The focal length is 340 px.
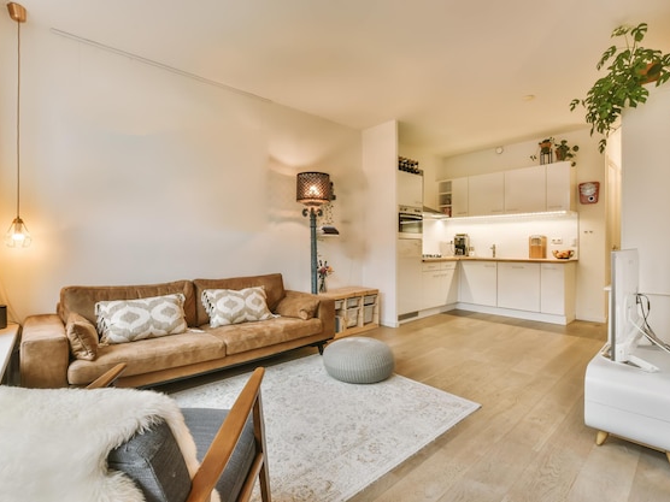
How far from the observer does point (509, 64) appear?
3245 mm

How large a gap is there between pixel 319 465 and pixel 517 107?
14.6 feet

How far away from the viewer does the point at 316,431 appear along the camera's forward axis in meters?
2.09

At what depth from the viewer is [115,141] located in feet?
9.84

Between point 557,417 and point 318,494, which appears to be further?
point 557,417

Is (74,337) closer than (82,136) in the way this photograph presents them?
Yes

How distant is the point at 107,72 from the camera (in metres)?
2.96

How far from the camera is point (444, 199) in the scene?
21.1 feet

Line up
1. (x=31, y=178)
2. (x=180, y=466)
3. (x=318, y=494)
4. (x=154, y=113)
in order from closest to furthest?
(x=180, y=466) → (x=318, y=494) → (x=31, y=178) → (x=154, y=113)

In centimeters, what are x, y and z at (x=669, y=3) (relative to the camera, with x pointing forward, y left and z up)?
(244, -235, 175)

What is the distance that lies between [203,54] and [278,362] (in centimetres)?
293

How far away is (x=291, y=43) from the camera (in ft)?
9.50

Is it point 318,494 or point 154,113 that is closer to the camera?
point 318,494

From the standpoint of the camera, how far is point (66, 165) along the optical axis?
2.78 meters

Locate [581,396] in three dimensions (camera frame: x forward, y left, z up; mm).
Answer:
(2547, -1815, -1075)

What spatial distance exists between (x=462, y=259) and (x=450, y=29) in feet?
12.8

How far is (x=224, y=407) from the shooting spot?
94.3 inches

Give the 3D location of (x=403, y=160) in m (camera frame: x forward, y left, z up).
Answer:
(5.03, -0.99, 1.33)

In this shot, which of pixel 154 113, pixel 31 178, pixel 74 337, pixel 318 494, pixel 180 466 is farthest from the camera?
pixel 154 113

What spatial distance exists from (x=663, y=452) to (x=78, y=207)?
4295mm

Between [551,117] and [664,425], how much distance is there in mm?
4046

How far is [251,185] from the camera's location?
12.8 feet

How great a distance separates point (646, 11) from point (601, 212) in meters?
3.06
